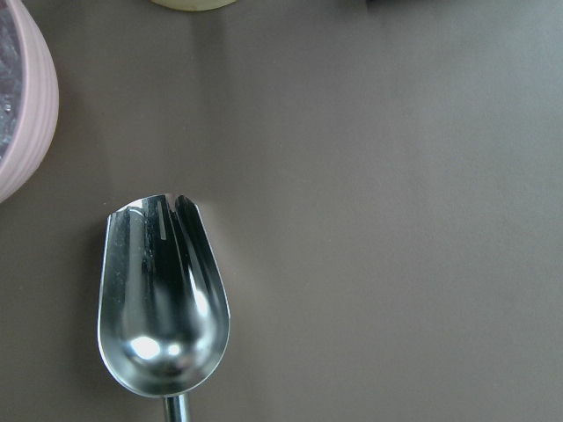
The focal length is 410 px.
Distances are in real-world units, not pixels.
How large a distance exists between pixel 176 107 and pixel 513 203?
0.924 ft

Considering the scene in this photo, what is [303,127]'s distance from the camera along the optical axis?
327mm

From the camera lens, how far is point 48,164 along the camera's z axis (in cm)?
33.3

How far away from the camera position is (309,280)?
331 millimetres

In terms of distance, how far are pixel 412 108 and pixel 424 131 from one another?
21 mm

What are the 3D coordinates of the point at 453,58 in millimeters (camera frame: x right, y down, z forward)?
(136, -120, 323)

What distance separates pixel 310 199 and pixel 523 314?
0.642 feet

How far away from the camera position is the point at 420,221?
12.90 inches

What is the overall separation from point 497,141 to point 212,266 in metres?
0.25

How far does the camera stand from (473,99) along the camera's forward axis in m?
0.32

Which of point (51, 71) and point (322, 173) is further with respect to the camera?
point (322, 173)

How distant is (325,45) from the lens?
32.5 centimetres

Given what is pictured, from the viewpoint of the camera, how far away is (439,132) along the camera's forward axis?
12.80 inches

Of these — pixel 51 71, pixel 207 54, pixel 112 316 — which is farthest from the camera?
pixel 207 54

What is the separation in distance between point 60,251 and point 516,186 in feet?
1.23

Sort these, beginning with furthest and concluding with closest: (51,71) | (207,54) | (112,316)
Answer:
(207,54)
(112,316)
(51,71)

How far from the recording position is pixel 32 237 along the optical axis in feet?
1.10

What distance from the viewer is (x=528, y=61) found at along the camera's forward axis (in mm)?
322

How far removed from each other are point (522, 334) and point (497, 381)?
0.04 meters

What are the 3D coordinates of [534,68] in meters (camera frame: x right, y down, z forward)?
(0.200, -0.113, 0.322)

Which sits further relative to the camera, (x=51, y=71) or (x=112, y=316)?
(x=112, y=316)

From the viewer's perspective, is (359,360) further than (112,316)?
Yes

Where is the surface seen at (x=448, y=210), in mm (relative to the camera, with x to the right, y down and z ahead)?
(133, 1, 327)
